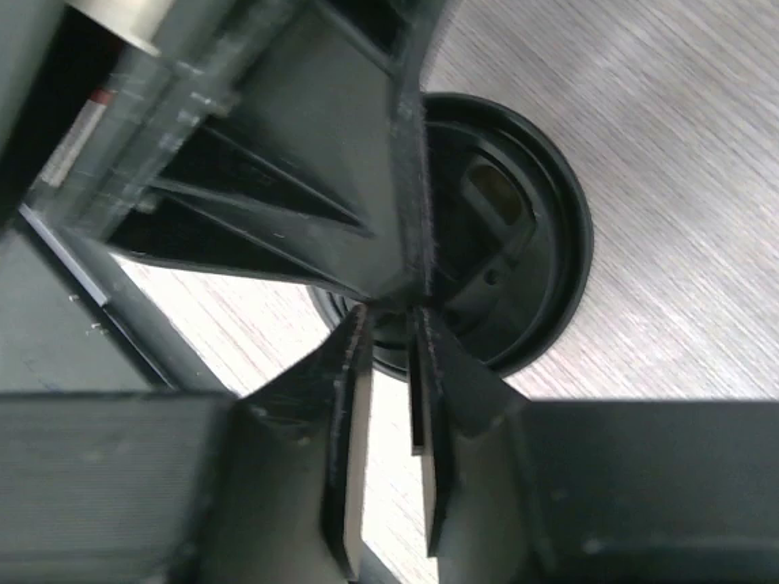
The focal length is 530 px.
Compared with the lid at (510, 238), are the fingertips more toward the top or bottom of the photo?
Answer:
Bottom
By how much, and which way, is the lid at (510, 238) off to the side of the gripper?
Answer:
1.2 inches to the right
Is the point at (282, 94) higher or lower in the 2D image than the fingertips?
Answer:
Higher
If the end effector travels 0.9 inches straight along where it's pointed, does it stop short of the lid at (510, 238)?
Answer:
No
